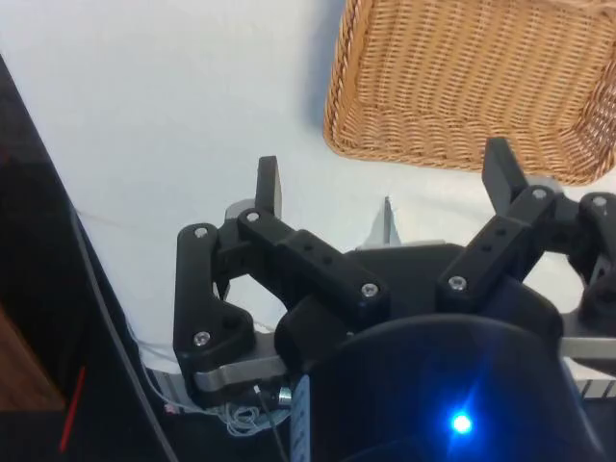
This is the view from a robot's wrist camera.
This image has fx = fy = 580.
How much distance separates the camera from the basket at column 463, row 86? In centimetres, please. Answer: 58.3
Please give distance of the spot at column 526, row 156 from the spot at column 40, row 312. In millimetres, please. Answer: 958
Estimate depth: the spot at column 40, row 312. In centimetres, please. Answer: 115.8
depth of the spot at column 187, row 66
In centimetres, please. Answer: 57.9
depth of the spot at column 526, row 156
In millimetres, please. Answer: 607
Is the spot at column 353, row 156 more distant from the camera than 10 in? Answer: yep
